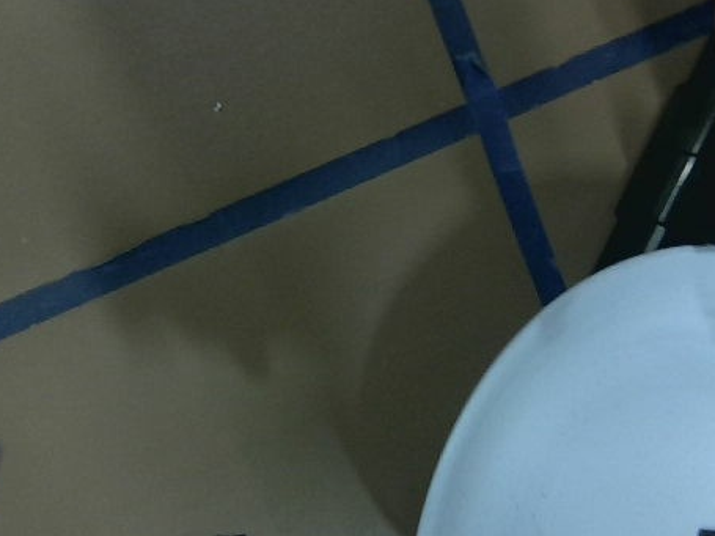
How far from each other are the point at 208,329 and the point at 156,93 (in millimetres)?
72

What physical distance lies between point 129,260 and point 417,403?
101 millimetres

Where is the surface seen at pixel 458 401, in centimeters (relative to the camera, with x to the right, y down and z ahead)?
(3.4, 4.5, 24.1)

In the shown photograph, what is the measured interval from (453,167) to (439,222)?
0.018 m

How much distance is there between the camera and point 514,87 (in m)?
0.230

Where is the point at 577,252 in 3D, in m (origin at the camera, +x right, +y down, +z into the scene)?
(0.073, -0.005, 0.239)

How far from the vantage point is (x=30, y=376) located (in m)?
0.225

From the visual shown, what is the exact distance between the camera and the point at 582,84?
232 millimetres

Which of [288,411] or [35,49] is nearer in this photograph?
[35,49]

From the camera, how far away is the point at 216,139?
0.730ft

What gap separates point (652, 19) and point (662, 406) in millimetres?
125

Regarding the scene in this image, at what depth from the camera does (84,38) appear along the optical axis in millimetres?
215

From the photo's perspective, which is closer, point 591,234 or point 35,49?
point 35,49

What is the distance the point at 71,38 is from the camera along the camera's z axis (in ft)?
0.704

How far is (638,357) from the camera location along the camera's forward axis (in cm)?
22.2

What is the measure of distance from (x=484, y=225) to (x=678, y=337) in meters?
0.070

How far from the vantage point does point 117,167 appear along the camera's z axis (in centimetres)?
22.0

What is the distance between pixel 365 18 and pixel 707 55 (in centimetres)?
11.0

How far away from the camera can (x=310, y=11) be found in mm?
220

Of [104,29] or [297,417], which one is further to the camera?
[297,417]

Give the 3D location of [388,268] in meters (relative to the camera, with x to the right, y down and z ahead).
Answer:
(0.010, 0.000, 0.233)
